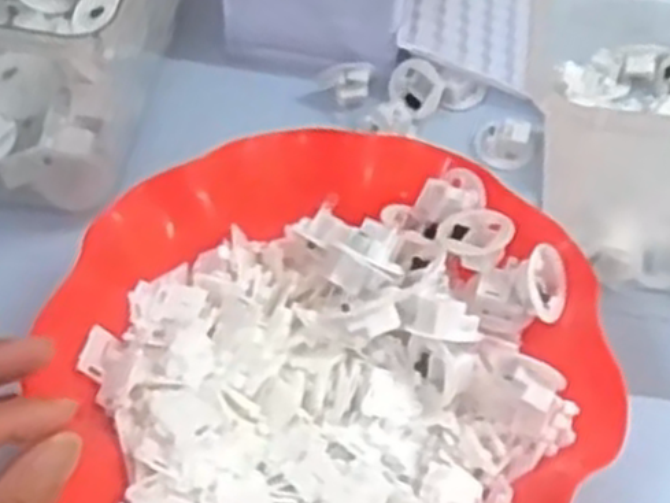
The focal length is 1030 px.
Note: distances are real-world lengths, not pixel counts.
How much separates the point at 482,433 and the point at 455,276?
71mm

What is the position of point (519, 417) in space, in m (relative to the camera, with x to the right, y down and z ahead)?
(0.077, 0.069, 0.423)

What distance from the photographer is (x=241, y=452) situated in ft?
1.359

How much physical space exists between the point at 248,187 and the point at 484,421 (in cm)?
15.2

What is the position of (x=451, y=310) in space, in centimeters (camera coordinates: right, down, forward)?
(4.8, 2.4, 41.9)

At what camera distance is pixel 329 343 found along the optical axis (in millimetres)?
434

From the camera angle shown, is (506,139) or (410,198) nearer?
(410,198)

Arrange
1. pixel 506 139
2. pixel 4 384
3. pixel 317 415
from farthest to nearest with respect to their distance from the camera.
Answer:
1. pixel 506 139
2. pixel 317 415
3. pixel 4 384

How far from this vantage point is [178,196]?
0.468 meters

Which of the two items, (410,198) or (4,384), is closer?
(4,384)

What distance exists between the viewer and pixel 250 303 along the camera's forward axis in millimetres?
446

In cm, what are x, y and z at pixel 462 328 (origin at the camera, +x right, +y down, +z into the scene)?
(5.3, 3.2, 42.1)

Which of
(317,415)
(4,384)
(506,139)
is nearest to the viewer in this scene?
(4,384)

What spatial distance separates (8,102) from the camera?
0.495 metres

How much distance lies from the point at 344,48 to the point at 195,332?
0.715 ft

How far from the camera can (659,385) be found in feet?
1.567

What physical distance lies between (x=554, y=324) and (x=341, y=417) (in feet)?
0.321

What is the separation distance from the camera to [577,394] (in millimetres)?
414

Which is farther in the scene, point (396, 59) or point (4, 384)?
point (396, 59)

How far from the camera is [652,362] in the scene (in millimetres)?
485

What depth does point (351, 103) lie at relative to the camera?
1.875 feet

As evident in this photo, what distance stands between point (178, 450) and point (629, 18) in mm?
406

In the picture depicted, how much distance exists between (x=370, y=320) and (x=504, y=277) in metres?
0.063
